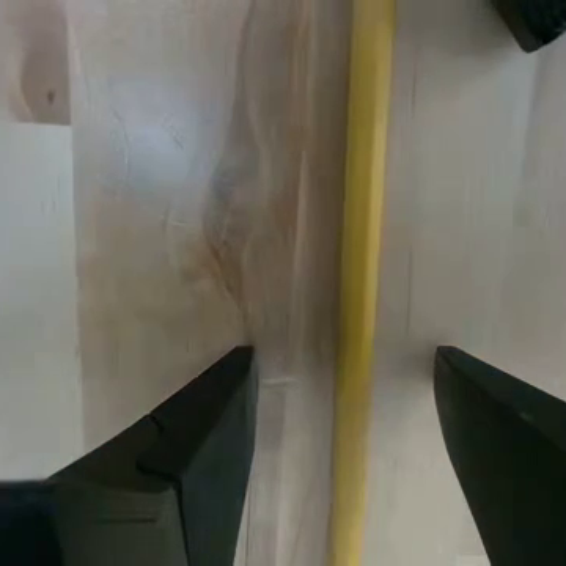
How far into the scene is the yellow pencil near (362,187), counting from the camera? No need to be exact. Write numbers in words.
Ten centimetres.
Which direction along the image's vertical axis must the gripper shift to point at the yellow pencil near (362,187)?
Up.
